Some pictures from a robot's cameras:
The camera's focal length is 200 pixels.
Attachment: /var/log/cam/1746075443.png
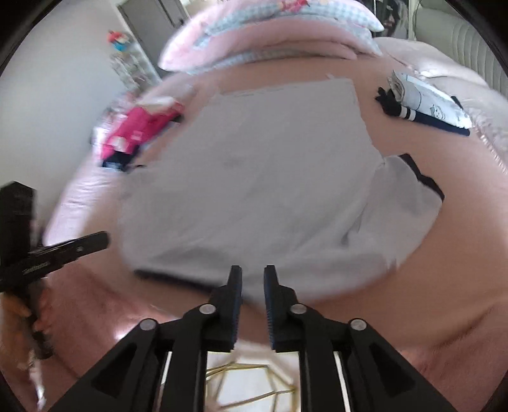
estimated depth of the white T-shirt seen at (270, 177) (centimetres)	25
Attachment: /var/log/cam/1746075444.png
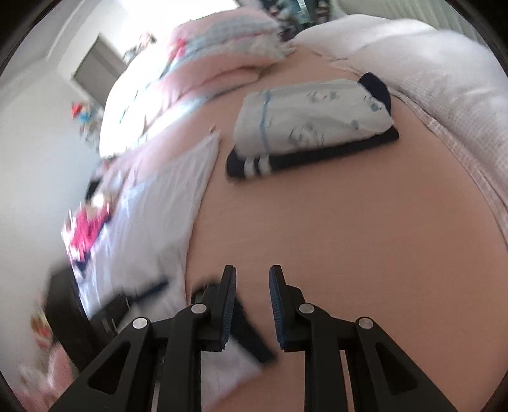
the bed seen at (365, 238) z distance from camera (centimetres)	15
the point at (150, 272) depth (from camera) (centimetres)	27
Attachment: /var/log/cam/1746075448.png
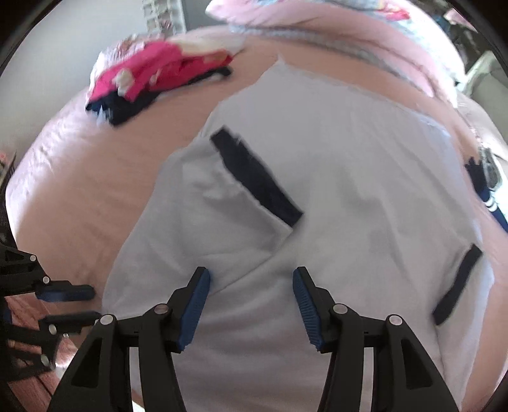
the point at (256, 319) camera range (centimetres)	12
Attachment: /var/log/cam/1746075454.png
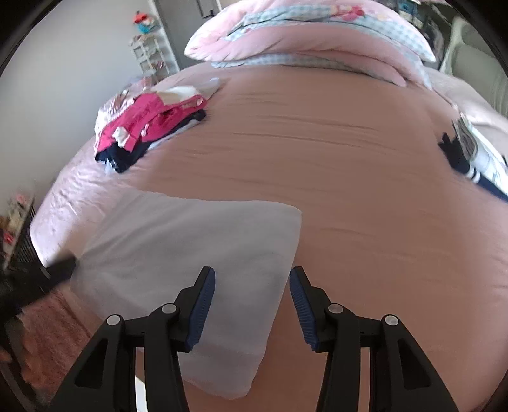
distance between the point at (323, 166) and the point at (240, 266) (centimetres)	16
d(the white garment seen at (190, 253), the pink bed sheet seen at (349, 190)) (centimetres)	17
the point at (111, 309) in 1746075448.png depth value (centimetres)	12
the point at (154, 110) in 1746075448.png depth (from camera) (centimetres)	25
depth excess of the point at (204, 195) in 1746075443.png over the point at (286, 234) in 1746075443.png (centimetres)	7
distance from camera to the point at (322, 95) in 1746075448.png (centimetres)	25
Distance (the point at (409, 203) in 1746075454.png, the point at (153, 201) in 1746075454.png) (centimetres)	30
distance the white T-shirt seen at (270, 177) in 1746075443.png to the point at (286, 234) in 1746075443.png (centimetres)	9
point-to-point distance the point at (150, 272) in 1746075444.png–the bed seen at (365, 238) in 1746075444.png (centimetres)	29
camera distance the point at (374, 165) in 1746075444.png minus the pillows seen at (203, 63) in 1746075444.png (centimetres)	-30
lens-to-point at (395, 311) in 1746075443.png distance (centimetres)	13
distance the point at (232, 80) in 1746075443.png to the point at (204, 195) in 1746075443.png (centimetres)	51
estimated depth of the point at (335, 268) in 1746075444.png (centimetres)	15
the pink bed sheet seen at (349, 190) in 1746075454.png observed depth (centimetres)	20
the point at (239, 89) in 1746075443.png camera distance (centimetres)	46
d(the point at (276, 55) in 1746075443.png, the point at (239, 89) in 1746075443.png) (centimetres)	35
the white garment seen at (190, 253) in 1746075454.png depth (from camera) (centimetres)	15
